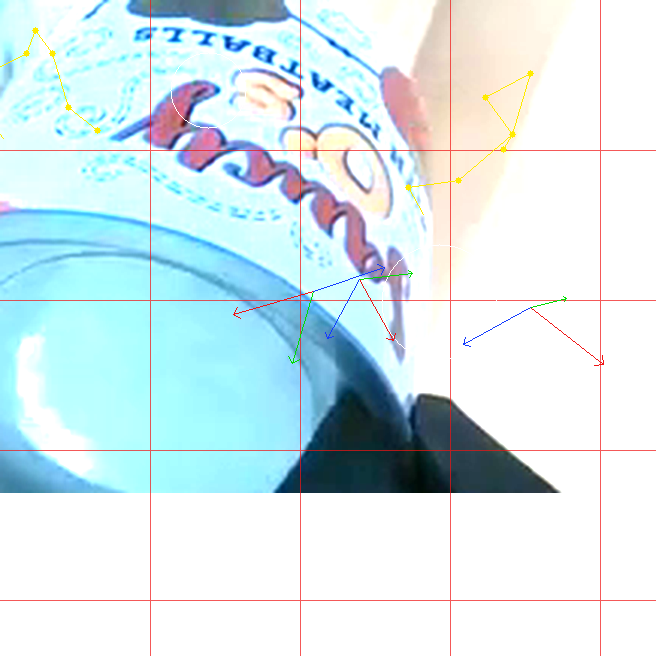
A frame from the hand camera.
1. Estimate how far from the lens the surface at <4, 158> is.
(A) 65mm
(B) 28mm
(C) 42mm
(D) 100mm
(D) 100mm
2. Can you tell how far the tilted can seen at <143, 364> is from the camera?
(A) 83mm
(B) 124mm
(B) 124mm
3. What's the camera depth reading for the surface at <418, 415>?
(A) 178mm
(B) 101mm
(B) 101mm
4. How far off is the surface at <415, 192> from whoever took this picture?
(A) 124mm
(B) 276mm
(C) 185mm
(A) 124mm
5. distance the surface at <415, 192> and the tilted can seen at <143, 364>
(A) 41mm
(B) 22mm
(A) 41mm
